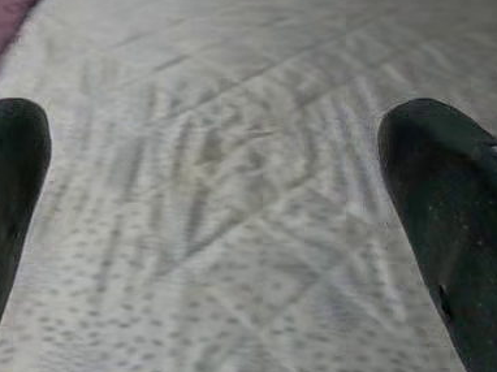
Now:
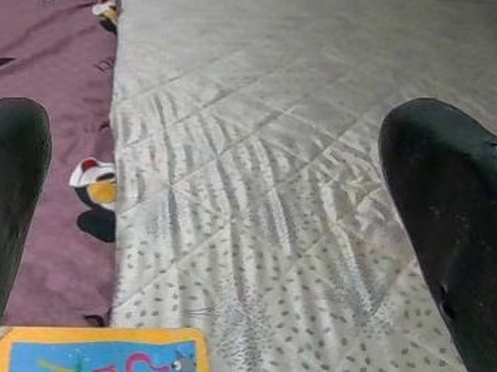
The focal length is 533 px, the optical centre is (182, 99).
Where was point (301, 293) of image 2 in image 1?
[111, 238]
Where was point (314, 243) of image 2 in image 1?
[154, 190]
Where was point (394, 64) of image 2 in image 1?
[357, 8]
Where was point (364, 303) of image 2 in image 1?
[179, 254]
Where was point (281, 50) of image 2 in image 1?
out of view
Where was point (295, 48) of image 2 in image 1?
out of view
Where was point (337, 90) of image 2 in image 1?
[270, 35]
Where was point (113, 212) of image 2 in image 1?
out of view
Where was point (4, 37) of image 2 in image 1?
out of view
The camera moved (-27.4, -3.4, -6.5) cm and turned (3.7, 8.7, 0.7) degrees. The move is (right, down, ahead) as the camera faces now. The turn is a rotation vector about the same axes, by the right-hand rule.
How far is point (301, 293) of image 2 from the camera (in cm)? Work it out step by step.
Same point in image 1: (111, 238)
Lens distortion: small
With the camera's turn undone = (111, 238) rotated by (-3.7, -8.7, -0.7) degrees = (26, 282)
Parallax in x = 26 − 301 = -275 px
Pixels from centre = 26 − 182 = -156 px
Depth = (focal length × move right − pixels from centre × move ahead) ÷ parallax = (533 × (-27.4) − (-156) × (-6.5)) ÷ (-275) = (-14604.2 − 1014) ÷ (-275) = -15618.2 ÷ (-275) = 56.8 cm
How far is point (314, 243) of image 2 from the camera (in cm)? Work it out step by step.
Same point in image 1: (154, 190)
Lens distortion: small
With the camera's turn undone = (154, 190) rotated by (-3.7, -8.7, -0.7) degrees = (72, 229)
Parallax in x = 72 − 314 = -242 px
Pixels from centre = 72 − 182 = -110 px
Depth = (focal length × move right − pixels from centre × move ahead) ÷ parallax = (533 × (-27.4) − (-110) × (-6.5)) ÷ (-242) = (-14604.2 − 715) ÷ (-242) = -15319.2 ÷ (-242) = 63.3 cm
